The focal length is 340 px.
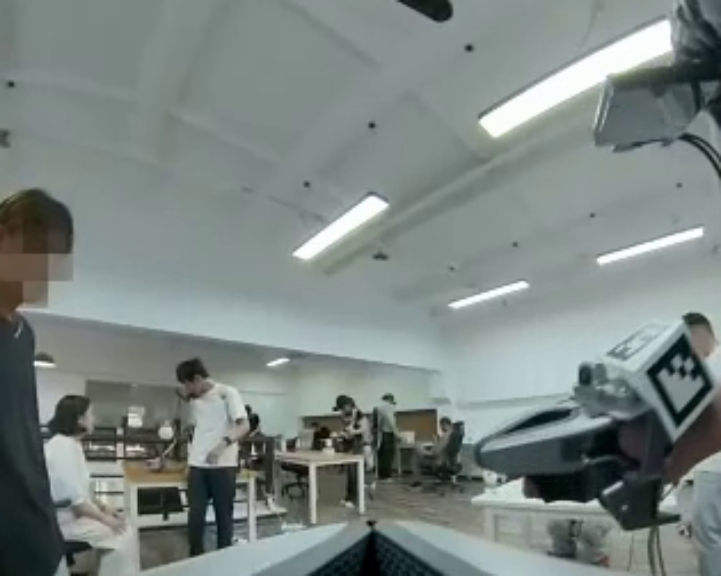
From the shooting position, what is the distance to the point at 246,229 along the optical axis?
459.7 centimetres

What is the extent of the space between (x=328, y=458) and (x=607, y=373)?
4.149 m

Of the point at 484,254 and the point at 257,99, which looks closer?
the point at 257,99

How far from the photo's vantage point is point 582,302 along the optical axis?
4.879 m

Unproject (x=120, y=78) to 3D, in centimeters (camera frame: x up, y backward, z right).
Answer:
(187.8, -250.7, -202.3)

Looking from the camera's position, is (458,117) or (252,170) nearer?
(458,117)

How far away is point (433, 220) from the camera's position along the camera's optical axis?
4262 mm

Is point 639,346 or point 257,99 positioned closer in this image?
point 639,346

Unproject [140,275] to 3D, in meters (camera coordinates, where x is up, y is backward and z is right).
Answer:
(0.223, -3.682, -2.532)

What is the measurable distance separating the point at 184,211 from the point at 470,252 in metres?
3.879

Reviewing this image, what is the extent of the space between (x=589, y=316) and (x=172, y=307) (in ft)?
19.037

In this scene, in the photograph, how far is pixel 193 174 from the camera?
3.548m

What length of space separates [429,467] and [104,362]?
19.594ft

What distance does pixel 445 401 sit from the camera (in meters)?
6.136

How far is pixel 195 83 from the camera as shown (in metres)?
2.722

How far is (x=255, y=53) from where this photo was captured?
2.544 metres

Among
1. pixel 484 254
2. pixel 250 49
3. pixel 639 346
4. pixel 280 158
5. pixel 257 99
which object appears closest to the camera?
pixel 639 346

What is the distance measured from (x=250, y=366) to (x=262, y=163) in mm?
3820

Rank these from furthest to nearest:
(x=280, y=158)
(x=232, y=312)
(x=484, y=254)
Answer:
(x=484, y=254), (x=232, y=312), (x=280, y=158)

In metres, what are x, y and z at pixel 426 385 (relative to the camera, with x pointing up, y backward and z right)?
(-1.907, -6.545, 1.320)

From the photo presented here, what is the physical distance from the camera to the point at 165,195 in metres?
3.852

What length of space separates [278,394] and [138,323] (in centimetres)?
323.2

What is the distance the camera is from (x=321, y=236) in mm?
3257
